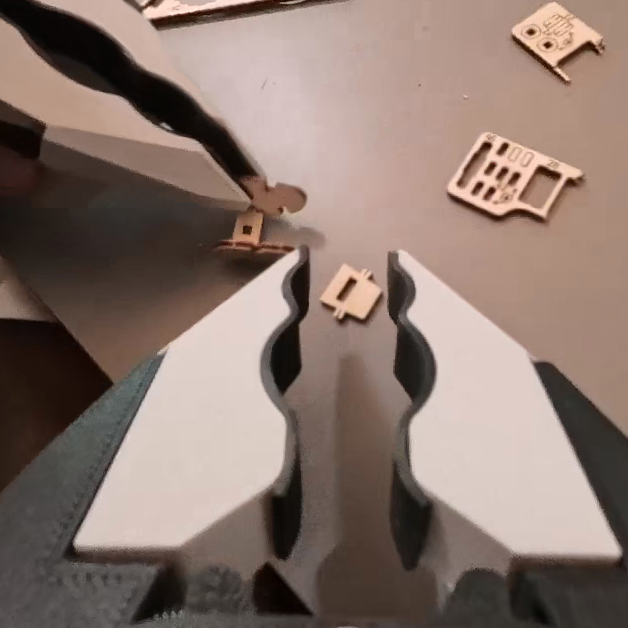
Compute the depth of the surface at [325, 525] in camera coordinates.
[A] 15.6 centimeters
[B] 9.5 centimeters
A

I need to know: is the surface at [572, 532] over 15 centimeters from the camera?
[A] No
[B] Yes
A

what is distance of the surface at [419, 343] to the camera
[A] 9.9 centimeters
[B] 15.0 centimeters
A

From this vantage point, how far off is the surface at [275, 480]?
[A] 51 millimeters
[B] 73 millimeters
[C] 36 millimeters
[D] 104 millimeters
B

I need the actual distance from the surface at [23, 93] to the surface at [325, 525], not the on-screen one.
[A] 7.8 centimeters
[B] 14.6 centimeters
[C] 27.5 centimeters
B

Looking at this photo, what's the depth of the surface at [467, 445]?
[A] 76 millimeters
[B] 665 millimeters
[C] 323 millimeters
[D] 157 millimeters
A

